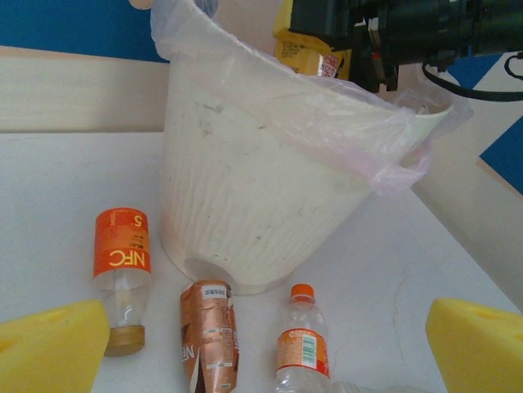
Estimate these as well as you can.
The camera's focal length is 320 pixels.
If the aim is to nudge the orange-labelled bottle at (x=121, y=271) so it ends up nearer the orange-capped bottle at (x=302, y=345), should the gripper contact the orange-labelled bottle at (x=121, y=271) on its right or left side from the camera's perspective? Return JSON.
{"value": "left"}
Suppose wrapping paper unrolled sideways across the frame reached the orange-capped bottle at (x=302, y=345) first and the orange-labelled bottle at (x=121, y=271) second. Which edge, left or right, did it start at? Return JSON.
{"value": "right"}
